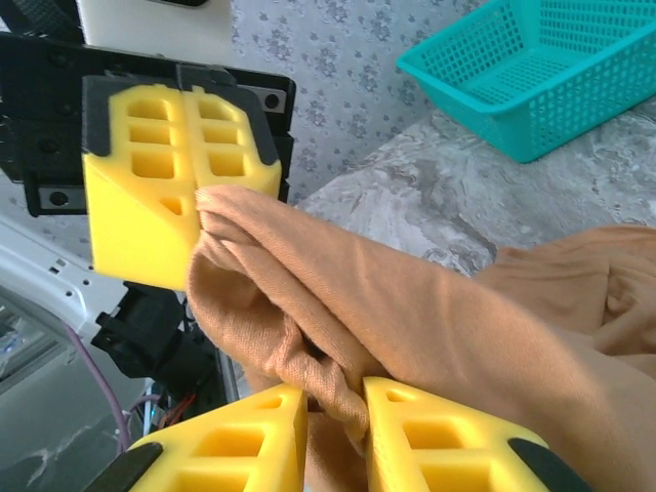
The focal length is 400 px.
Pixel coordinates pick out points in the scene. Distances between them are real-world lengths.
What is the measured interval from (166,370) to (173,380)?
1.8 cm

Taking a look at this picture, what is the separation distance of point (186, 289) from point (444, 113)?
0.686 metres

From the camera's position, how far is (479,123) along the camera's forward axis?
1.688 feet

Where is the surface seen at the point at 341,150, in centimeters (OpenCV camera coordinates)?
(2.4, -18.4, 76.7)

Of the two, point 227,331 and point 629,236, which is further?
point 629,236

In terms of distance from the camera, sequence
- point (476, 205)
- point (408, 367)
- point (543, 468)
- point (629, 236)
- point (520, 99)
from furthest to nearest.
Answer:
point (476, 205)
point (520, 99)
point (629, 236)
point (408, 367)
point (543, 468)

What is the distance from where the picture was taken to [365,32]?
2.250 feet

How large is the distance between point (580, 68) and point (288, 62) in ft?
1.433

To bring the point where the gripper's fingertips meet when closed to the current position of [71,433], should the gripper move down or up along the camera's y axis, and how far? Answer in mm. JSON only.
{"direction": "down", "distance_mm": 223}

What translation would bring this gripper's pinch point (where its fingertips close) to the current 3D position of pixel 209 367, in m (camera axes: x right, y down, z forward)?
(-0.147, 0.113, 0.395)

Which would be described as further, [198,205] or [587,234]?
[587,234]

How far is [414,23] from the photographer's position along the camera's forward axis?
0.707 meters

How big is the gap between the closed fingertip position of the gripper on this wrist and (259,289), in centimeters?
3.1

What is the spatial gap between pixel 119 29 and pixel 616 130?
0.525 m

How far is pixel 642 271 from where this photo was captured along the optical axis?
305mm

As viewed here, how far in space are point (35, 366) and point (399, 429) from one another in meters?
0.913

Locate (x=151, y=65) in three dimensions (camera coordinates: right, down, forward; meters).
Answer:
(-0.060, -0.061, 0.133)

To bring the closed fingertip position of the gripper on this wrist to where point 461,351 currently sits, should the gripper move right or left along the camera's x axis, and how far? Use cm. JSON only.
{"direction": "right", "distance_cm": 3.0}

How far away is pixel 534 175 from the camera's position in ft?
1.558

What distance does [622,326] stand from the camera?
0.272m

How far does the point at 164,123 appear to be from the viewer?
112mm

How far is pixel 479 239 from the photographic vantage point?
1.465 feet

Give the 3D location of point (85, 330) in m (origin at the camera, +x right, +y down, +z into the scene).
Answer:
(-0.243, 0.084, 0.396)

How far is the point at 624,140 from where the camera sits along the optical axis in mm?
444

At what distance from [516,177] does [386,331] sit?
468 millimetres

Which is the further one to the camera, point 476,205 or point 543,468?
point 476,205

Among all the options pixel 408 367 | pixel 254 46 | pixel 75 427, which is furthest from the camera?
pixel 254 46
